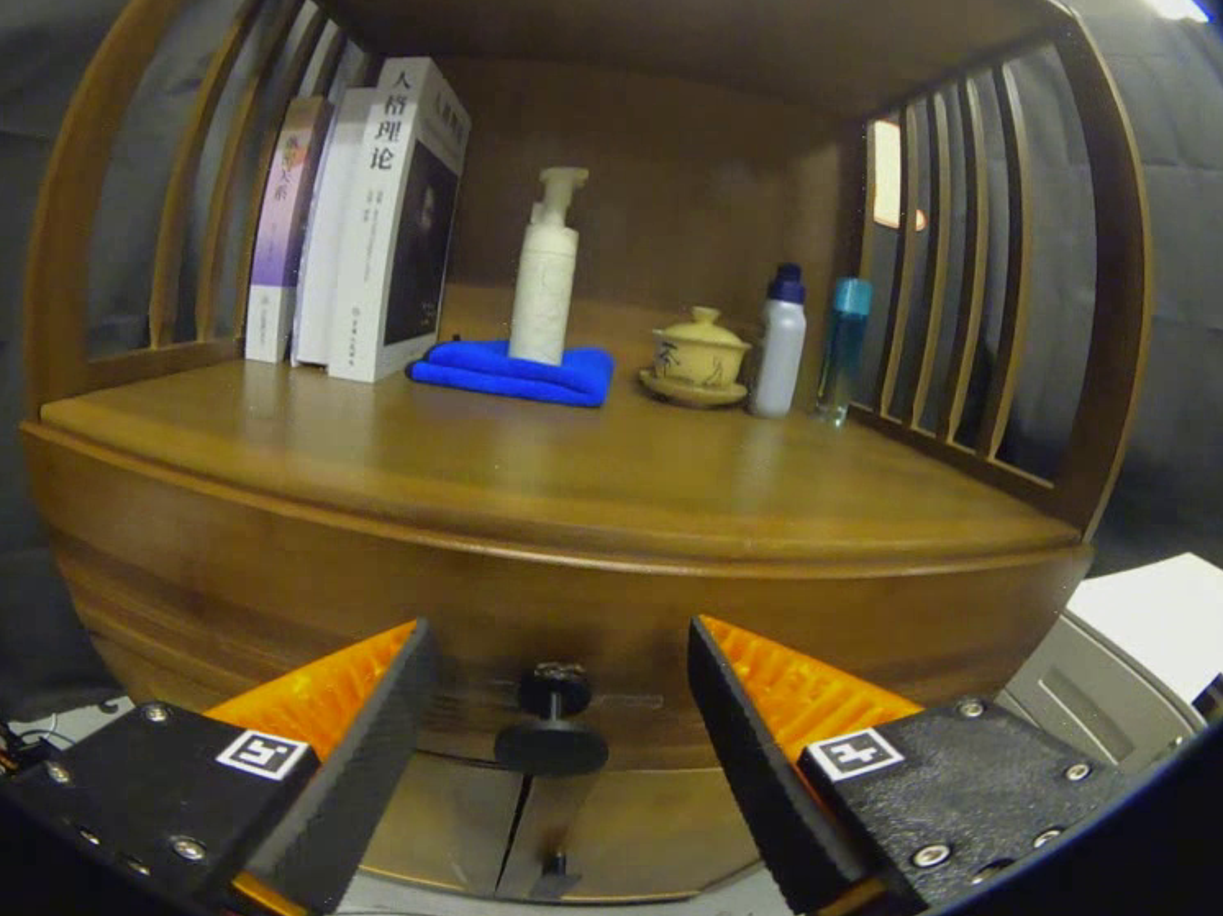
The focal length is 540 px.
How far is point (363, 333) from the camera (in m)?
0.34
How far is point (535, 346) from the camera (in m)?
0.41
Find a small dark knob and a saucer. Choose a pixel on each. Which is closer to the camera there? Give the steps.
Small dark knob: pixel (558, 689), depth ≈ 15.4 cm
Saucer: pixel (674, 390), depth ≈ 40.3 cm
Compare the depths: 15.4 < 40.3
Closer to the camera: small dark knob
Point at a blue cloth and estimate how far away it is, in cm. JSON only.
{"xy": [463, 366], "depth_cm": 37.2}
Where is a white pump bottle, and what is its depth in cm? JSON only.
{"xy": [551, 238], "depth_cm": 38.9}
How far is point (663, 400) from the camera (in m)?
0.42
